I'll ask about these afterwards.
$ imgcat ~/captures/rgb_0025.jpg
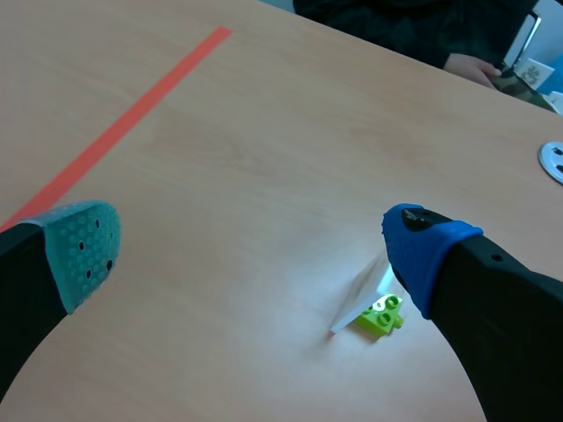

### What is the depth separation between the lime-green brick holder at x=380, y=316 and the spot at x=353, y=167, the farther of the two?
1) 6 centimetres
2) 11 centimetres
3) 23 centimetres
2

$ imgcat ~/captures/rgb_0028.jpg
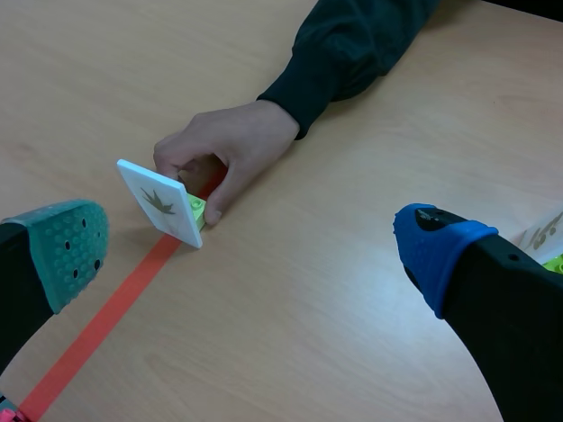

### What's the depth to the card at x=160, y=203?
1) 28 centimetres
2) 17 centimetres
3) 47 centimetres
1

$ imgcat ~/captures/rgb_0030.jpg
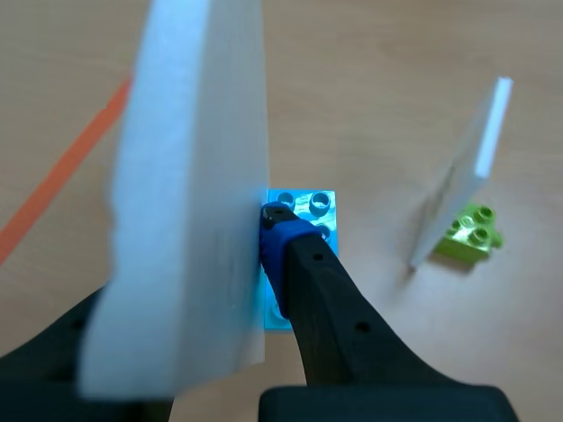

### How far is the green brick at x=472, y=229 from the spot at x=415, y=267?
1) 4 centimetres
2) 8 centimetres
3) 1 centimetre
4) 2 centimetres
1

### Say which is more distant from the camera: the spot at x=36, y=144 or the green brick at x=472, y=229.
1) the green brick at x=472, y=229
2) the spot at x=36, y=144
2

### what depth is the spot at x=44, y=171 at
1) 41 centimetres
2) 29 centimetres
2

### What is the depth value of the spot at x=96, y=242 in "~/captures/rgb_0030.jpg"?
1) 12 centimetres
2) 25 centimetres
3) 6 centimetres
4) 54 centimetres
2

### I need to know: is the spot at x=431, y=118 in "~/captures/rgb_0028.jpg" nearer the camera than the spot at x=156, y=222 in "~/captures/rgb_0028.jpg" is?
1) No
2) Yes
1

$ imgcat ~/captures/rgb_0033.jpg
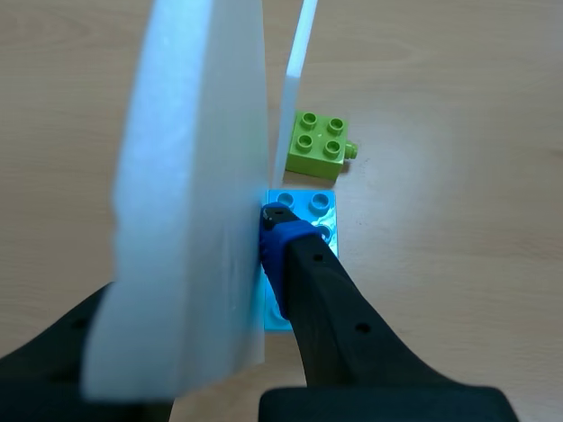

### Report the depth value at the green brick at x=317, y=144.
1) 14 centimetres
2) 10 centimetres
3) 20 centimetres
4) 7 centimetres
3

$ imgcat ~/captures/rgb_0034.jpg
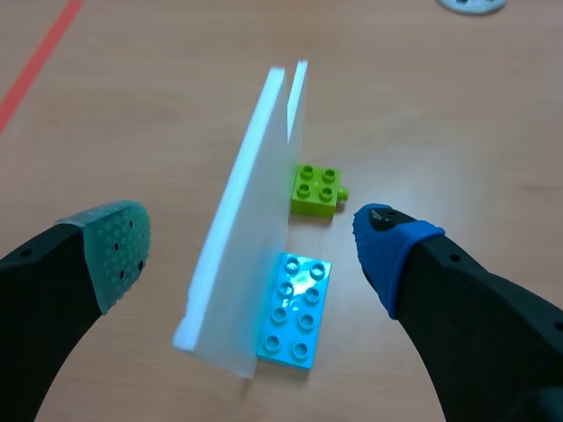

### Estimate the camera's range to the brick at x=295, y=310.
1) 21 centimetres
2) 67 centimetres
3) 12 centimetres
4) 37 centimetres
1

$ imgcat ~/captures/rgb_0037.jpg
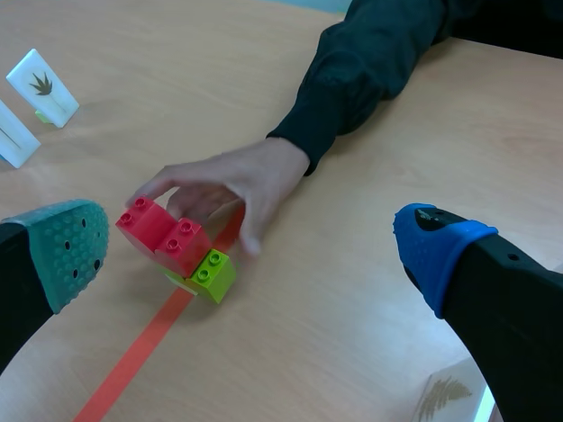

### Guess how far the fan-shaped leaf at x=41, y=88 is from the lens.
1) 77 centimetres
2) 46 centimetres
2

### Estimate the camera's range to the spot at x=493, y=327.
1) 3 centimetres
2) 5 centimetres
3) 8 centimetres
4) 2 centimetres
3

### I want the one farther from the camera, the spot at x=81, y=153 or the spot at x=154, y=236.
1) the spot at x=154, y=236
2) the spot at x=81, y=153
2

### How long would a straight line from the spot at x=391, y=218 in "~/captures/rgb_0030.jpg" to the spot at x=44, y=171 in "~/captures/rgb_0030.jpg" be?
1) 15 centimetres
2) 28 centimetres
2

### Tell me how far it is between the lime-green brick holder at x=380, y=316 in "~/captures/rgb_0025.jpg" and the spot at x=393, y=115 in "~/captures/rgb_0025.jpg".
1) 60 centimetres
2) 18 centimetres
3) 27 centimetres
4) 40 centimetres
3

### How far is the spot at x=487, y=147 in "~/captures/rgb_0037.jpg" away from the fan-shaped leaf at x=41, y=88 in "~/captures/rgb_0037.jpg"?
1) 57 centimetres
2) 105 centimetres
1

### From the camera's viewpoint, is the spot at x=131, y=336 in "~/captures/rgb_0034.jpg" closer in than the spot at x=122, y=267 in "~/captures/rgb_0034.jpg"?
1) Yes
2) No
2

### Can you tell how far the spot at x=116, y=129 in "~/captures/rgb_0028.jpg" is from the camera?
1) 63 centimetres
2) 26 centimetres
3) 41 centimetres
3

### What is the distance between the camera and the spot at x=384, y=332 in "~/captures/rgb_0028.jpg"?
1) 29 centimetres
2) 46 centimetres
1

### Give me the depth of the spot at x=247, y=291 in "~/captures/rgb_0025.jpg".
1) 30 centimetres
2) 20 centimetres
1

